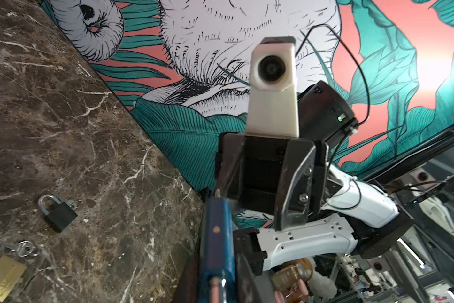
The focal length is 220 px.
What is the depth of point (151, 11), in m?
0.600
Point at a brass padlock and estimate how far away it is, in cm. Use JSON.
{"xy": [0, 278], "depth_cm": 21.7}
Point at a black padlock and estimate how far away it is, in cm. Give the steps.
Position in the image: (57, 213)
Edges: (41, 195), (68, 224)
Span in the image = sqrt((68 - 41)**2 + (224 - 195)**2) = 40 px
True span ~ 5.4 cm
Depth = focal length * true span / span in the image = 220 * 5.4 / 40 = 29.7 cm
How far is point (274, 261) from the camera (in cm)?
41.2
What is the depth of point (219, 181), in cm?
14.6
